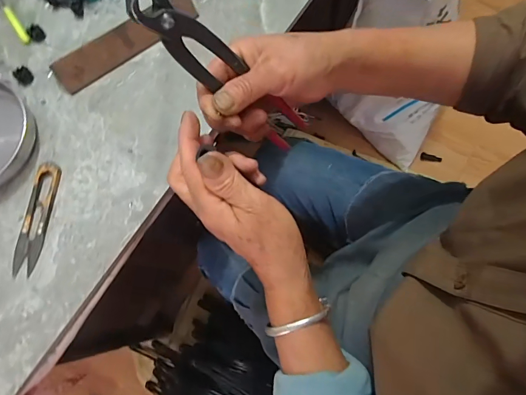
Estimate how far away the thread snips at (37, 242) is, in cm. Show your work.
Edges: (48, 162), (16, 276)
True span ≈ 12.2 cm
Span in pixels = √((48 − 16)² + (276 − 162)²) = 118 px
Focal length ≈ 360 px
Distance = focal length × true span / span in pixels = 360 × 12.2 / 118 = 37.2 cm
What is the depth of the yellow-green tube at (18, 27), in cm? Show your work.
Edges: (5, 5), (28, 43)
True span ≈ 5.6 cm
Span in pixels = √((28 − 5)² + (43 − 5)²) = 44 px
Distance = focal length × true span / span in pixels = 360 × 5.6 / 44 = 45.8 cm
